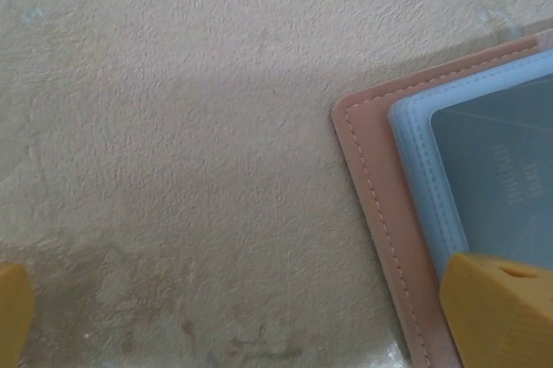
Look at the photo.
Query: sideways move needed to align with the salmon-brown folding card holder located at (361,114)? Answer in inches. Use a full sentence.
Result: The left/right displacement of the salmon-brown folding card holder located at (361,114) relative to the tool tip is 1.3 inches to the right.
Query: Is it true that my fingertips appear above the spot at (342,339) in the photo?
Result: Yes.
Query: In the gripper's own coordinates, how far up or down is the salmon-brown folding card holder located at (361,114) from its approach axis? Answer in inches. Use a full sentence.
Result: The gripper's vertical error to the salmon-brown folding card holder located at (361,114), expressed in its own frame, is 1.0 inches up.
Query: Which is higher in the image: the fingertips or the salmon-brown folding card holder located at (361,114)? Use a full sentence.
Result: In the image, the salmon-brown folding card holder located at (361,114) appears higher than the fingertips.
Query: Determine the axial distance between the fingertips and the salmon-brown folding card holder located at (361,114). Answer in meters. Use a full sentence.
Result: The forward offset of the salmon-brown folding card holder located at (361,114) from the gripper's fingertips along the approach axis is 0.030 meters.
